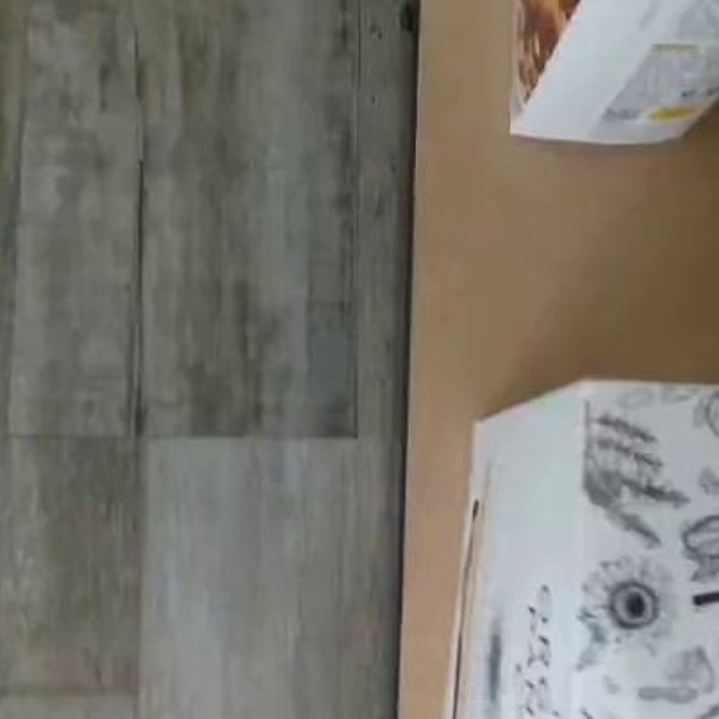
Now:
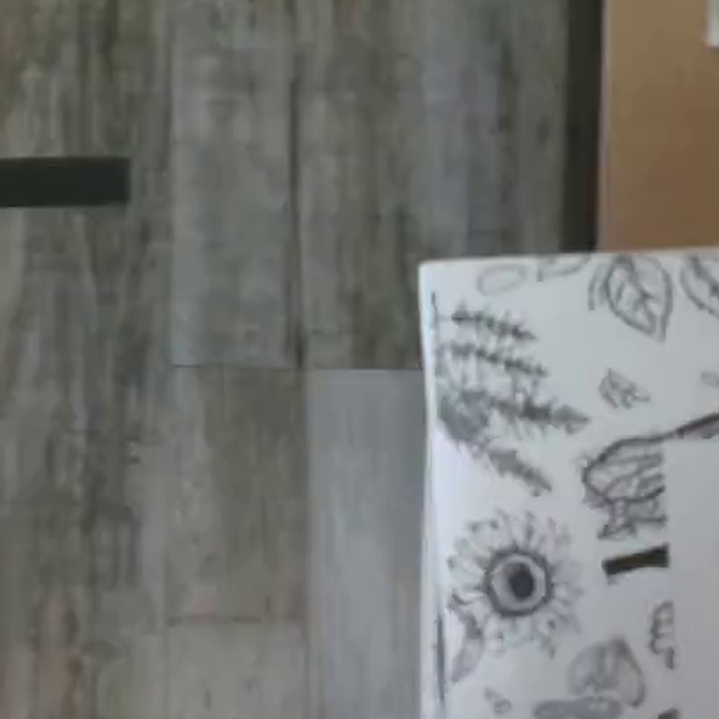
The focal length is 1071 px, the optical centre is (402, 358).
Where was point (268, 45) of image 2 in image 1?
[117, 128]
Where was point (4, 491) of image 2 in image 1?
out of view
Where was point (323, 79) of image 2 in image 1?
[170, 160]
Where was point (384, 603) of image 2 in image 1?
[217, 674]
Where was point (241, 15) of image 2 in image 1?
[92, 99]
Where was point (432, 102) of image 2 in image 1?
[274, 183]
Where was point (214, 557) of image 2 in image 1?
[46, 628]
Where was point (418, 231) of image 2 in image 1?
[259, 301]
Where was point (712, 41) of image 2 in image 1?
[512, 130]
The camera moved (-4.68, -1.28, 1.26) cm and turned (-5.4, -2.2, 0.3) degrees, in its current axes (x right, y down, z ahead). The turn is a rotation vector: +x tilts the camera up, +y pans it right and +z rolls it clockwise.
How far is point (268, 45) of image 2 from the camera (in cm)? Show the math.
Match in image 1: (117, 128)
Lens distortion: small
With the camera's turn undone = (117, 128) rotated by (5.4, 2.2, -0.3) degrees = (153, 24)
Disparity in x = 153 - 268 = -115 px
Pixels from centre = 153 - 402 = -249 px
Depth = (focal length * move right - pixels from centre * move ahead) / disparity = (1071 * (-4.68) - (-249) * 1.26) / (-115) = (-5012.28 - (-313.74)) / (-115) = -4698.54 / (-115) = 40.9 cm
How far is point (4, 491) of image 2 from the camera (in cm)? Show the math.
Match in image 1: out of view, so can't triangulate
Estimated depth: about 41.2 cm
